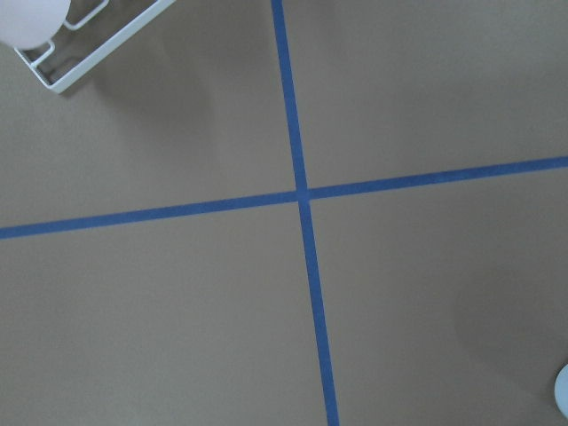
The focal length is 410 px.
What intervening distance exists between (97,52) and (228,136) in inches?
5.39

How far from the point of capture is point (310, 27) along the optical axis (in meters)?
0.366

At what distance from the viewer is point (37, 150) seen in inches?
14.47

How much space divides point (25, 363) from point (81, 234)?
0.123 metres

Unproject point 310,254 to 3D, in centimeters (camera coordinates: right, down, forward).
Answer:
(2.2, 3.4, 35.9)

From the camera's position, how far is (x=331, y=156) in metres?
0.361

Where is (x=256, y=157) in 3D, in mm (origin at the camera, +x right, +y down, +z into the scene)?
(-24, -51, 363)

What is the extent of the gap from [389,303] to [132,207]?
23.9cm

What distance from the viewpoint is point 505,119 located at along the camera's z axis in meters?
0.359

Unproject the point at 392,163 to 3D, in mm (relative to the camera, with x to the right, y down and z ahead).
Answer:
(94, -45, 360)

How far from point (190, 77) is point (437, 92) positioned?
0.714ft

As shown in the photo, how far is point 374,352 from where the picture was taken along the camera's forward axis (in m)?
0.355

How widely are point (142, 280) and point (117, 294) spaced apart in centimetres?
2.5

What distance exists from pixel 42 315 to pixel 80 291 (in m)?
0.040

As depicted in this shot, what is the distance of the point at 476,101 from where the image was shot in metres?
0.360

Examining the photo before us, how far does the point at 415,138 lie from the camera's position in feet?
1.182

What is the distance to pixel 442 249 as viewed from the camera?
35.6cm

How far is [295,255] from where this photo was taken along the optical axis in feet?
1.178
